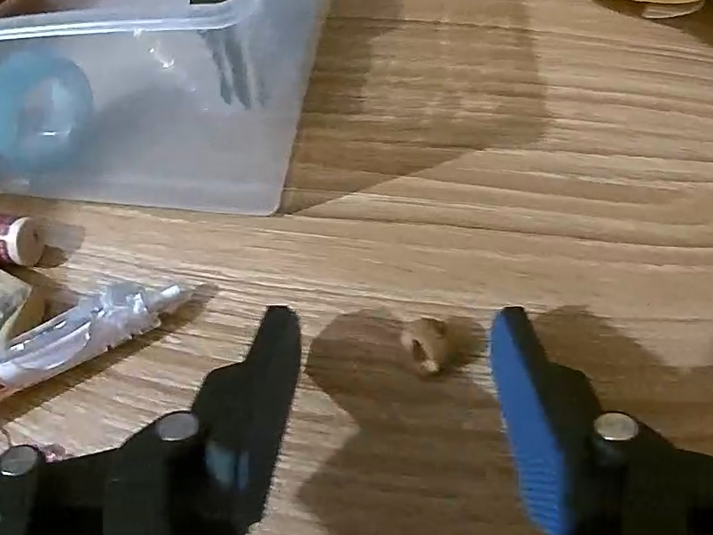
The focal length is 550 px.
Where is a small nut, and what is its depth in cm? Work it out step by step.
Position in the image: (423, 337)
Opposite edges: (418, 319), (437, 375)
Size in the image = √((437 - 418)² + (375 - 319)²) = 59 px
Physical size ≈ 1.5 cm
Depth = focal length · physical size / size in the image = 550 · 1.5 / 59 = 14.0 cm
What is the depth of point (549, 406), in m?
0.08
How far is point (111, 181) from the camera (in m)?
0.15
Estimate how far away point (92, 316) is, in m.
0.12
